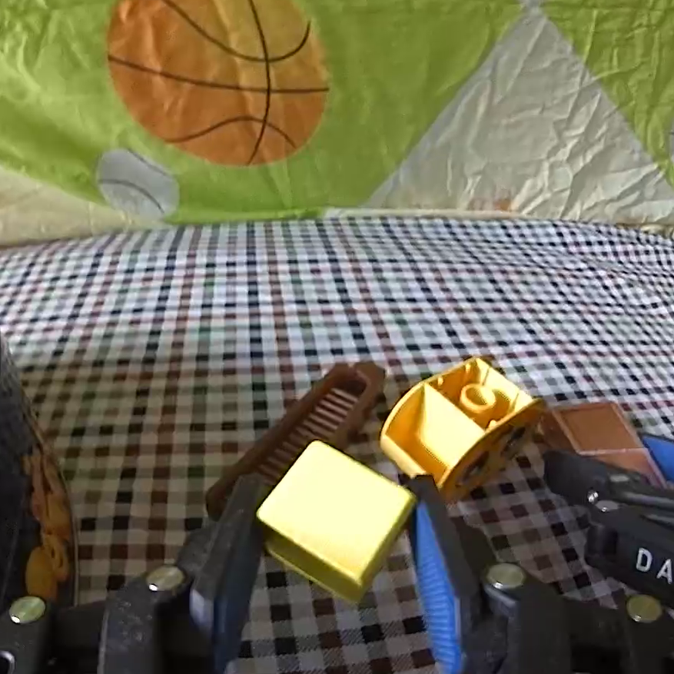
> What's the distance from my viewpoint to the small yellow block at (333, 516)? No need to be exact. Answer in a sentence.
The estimated depth of the small yellow block at (333, 516) from the camera is 10 cm.
> How broad is the small yellow block at (333, 516)? No need to be exact. Tell me briefly.
The small yellow block at (333, 516) measures 3 cm across.
> Find the depth of the brown comb at (333, 409). No need to be exact. Answer in a sentence.
The brown comb at (333, 409) has a depth from the camera of 19 cm.
> how far is it the small yellow block at (333, 516) to the brown comb at (333, 409)
No need to be exact. Answer in a sentence.
Measured in 3D, the distance from the small yellow block at (333, 516) to the brown comb at (333, 409) is 9 cm.
